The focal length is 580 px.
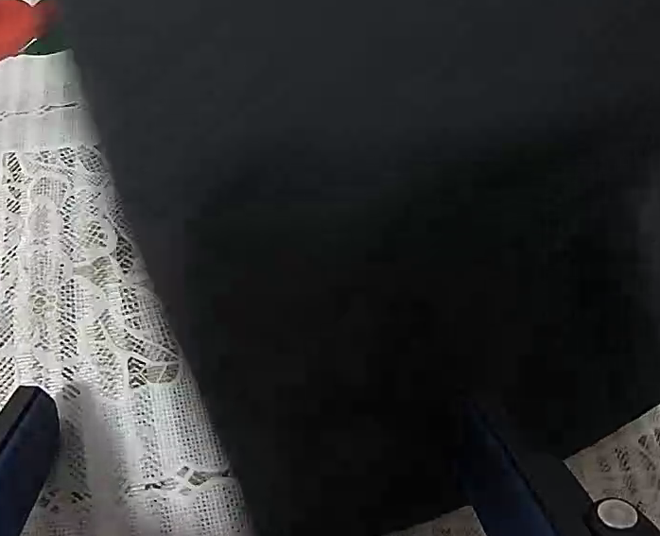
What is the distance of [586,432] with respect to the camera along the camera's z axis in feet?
0.425

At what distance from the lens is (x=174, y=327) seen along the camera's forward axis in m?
0.121

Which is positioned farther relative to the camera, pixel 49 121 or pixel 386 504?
pixel 49 121

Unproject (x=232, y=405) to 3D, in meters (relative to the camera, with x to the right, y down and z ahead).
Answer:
(-0.019, 0.028, 0.114)

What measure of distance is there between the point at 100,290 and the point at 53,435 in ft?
0.122

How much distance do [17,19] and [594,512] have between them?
227 millimetres

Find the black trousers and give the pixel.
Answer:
(403,76)

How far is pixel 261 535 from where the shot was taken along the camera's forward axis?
0.105 m

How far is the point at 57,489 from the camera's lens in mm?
101

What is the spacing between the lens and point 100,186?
0.144 metres

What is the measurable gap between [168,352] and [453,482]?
6.7 centimetres

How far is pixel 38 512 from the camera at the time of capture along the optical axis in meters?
0.098

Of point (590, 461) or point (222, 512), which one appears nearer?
point (222, 512)

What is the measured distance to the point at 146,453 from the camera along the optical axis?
10.9cm

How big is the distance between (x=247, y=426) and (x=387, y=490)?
0.031 meters

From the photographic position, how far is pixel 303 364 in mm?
114

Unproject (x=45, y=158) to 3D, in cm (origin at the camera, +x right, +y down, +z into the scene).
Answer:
(-7.8, -3.0, 14.6)
